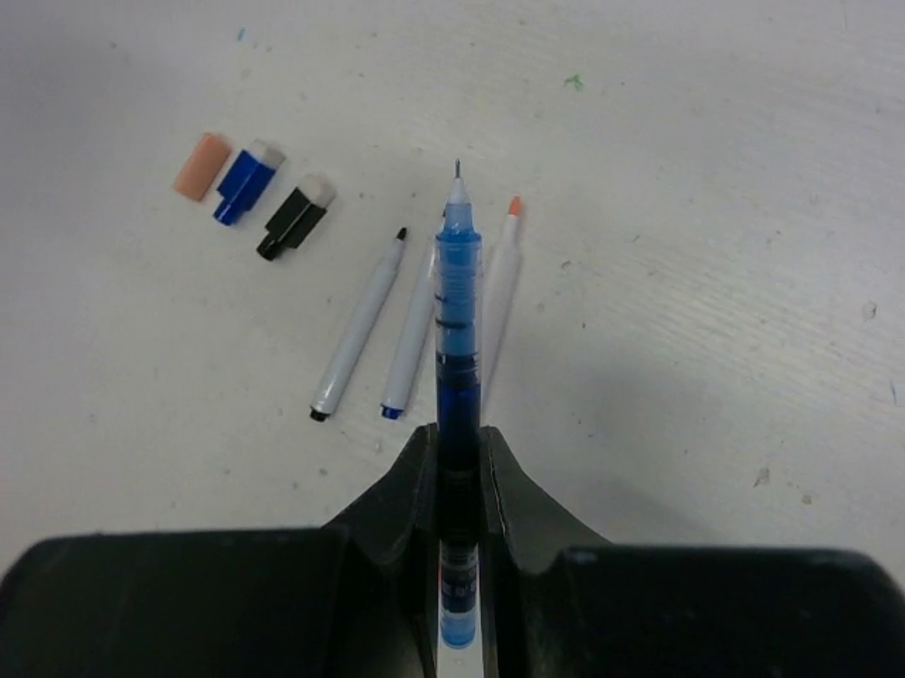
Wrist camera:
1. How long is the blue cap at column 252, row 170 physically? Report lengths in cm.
3.9 cm
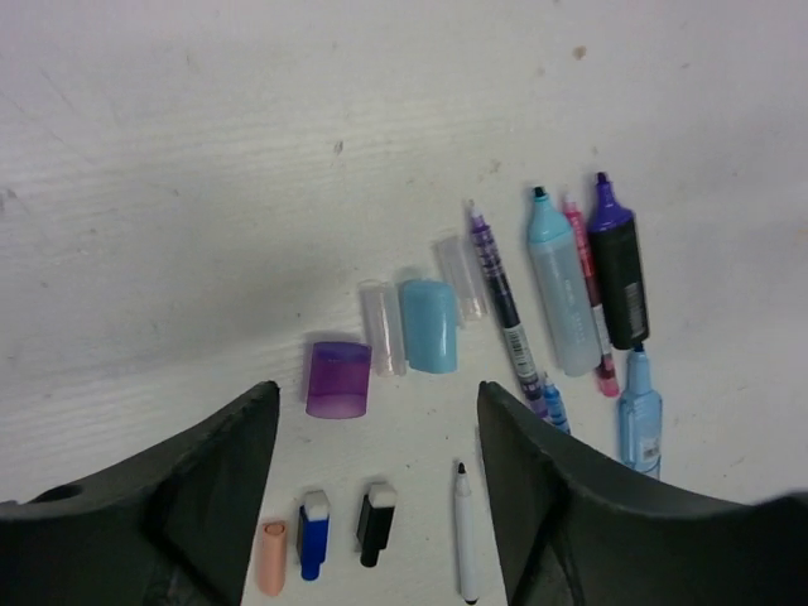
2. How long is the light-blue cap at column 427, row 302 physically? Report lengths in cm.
4.0 cm
